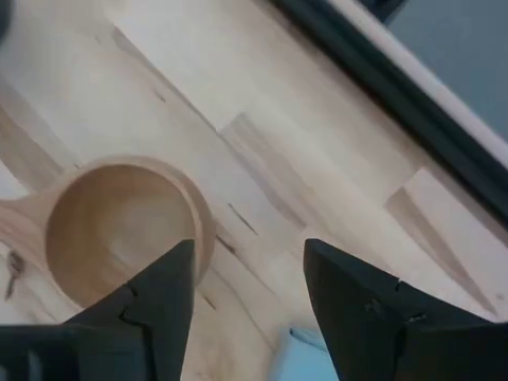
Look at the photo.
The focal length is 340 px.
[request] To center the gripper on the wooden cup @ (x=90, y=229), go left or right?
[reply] Measured against the claw, the wooden cup @ (x=90, y=229) lies left.
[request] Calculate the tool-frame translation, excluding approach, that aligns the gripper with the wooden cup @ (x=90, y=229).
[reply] The in-plane displacement from the gripper axis to the wooden cup @ (x=90, y=229) amounts to 87mm left and 38mm down.
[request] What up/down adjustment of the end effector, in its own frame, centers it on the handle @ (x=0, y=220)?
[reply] The up/down move of the end effector in its own frame that lines it up with the handle @ (x=0, y=220) is 23mm down.
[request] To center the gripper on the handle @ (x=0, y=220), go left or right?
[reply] Measured against the claw, the handle @ (x=0, y=220) lies left.
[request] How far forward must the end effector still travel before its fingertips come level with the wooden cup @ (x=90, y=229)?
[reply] The along-axis distance from the fingertips to the wooden cup @ (x=90, y=229) works out to 89mm.
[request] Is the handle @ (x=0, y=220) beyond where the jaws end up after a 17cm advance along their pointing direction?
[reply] no
